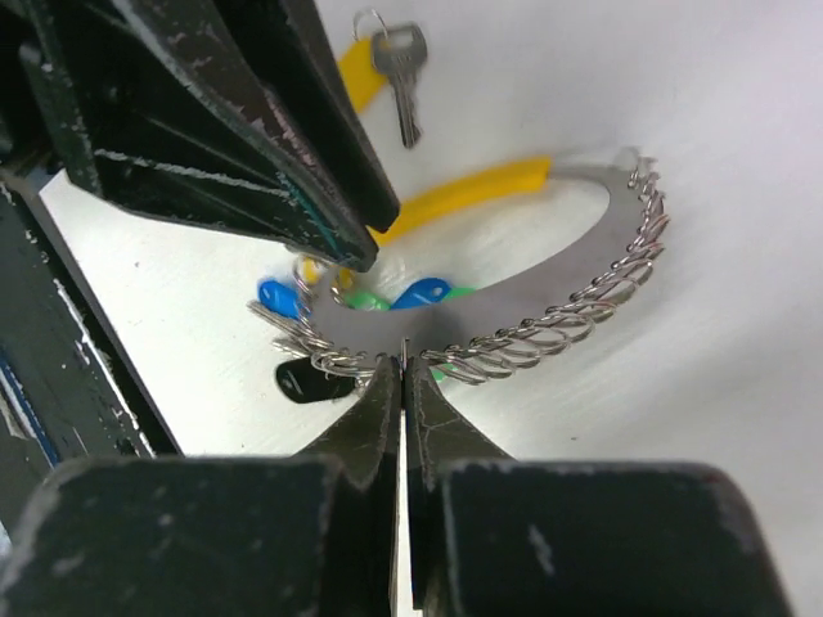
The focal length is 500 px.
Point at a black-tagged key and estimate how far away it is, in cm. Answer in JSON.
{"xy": [304, 384], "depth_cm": 22.9}
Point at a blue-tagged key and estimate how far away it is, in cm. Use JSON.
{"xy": [430, 289], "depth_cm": 21.0}
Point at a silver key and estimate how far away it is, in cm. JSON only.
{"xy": [399, 48], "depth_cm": 21.8}
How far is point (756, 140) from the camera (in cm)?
18.3
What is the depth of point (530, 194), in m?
0.206
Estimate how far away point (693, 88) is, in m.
0.188
